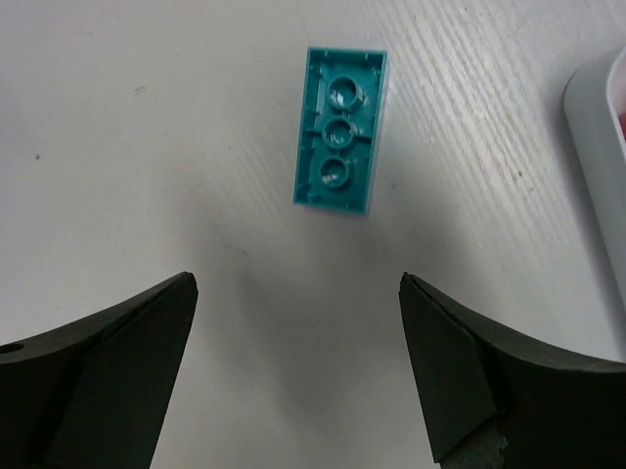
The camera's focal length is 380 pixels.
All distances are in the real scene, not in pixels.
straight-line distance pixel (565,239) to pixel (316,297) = 12 centimetres
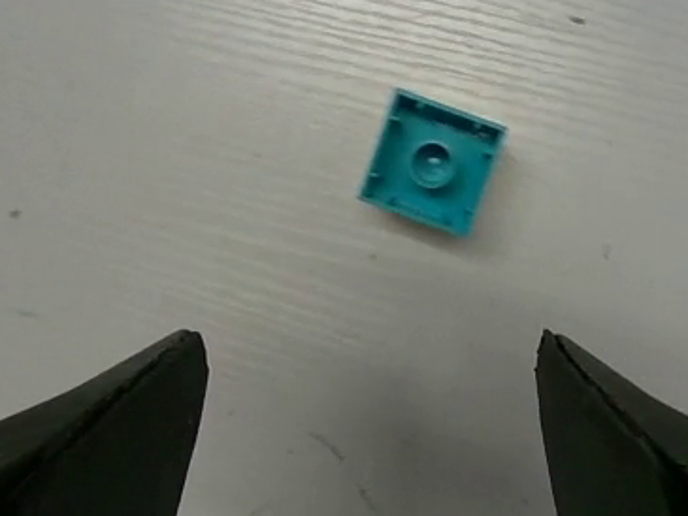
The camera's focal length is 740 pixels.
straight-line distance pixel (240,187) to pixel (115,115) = 5 centimetres
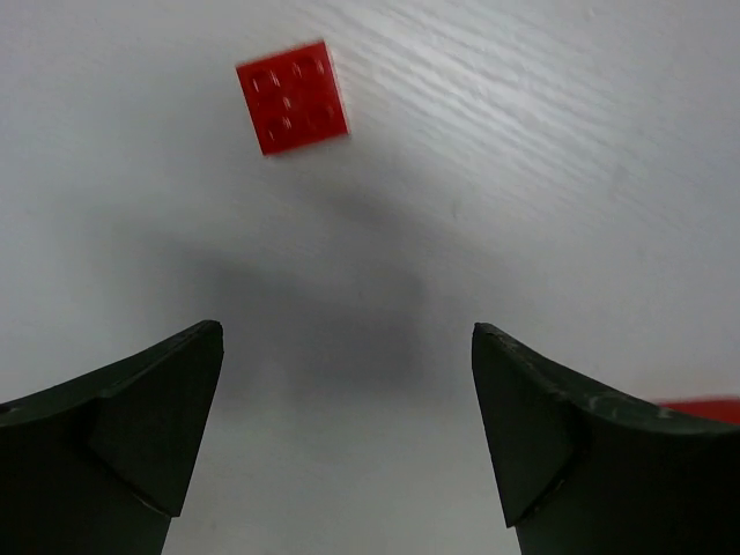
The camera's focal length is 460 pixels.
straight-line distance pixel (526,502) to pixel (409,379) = 11 centimetres
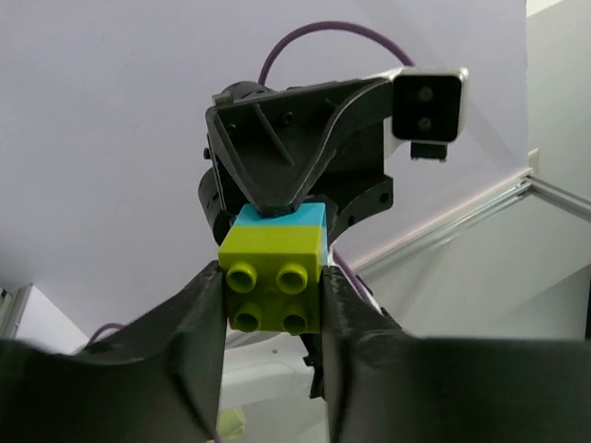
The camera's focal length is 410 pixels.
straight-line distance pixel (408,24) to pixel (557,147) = 60 centimetres
